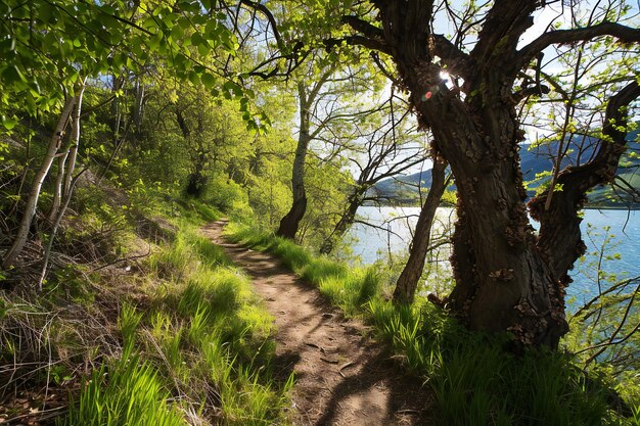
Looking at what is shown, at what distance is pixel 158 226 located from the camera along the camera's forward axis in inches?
211

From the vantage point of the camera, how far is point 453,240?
354 cm

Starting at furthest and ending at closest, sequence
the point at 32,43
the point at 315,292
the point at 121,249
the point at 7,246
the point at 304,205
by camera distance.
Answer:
the point at 304,205, the point at 315,292, the point at 121,249, the point at 7,246, the point at 32,43

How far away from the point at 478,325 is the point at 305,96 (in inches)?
338

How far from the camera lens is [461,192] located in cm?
300

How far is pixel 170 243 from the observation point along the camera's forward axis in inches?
188

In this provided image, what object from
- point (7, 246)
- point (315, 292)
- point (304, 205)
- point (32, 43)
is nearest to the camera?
point (32, 43)

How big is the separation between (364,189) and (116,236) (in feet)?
19.3

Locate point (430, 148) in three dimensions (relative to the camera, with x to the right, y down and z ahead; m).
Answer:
(1.32, -0.77, 3.37)

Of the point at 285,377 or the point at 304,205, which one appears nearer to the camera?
the point at 285,377

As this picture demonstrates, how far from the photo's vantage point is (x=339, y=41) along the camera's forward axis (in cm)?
339

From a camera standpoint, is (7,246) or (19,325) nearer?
(19,325)

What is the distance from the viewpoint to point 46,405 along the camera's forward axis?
1515 millimetres

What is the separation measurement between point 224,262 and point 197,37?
4523 mm

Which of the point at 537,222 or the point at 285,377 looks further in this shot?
the point at 537,222

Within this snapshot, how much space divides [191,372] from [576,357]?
142 inches

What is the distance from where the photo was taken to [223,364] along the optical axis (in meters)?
2.24

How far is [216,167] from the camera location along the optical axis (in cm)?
1479

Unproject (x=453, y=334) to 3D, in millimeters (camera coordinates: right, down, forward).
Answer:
(1377, 1256, 2928)

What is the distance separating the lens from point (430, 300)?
146 inches

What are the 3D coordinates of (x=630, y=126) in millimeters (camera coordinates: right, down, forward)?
(3306, -926, 3021)

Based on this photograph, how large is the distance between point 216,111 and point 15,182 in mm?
10149

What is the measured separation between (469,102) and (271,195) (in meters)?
16.6
